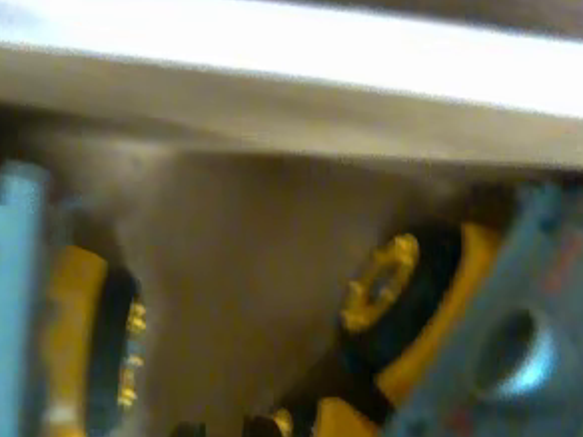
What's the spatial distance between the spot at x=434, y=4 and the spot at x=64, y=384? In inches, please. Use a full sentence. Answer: Measured in 3D, the distance from the spot at x=434, y=4 to the spot at x=64, y=384 is 4.4 inches.
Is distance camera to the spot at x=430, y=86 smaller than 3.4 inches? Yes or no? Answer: yes
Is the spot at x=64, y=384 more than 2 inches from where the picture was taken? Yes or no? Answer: yes
